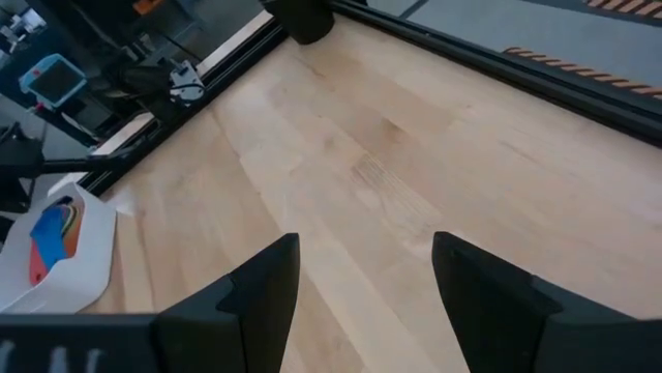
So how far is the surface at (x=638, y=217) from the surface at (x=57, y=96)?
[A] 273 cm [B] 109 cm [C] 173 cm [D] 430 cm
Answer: [A] 273 cm
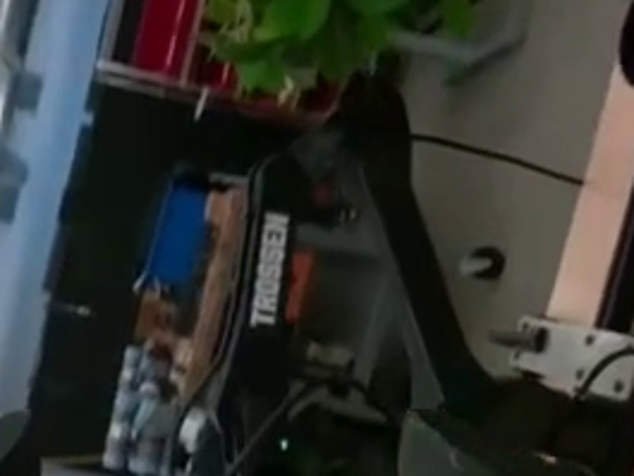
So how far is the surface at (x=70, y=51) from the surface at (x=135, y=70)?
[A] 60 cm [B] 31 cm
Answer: [A] 60 cm
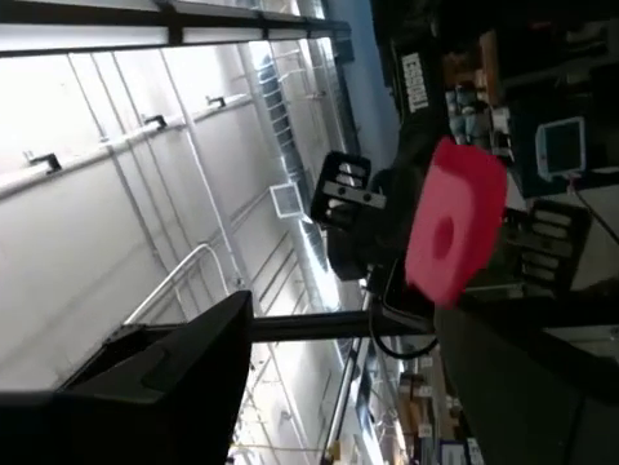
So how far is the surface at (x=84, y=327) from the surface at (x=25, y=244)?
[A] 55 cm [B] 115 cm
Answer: [A] 55 cm
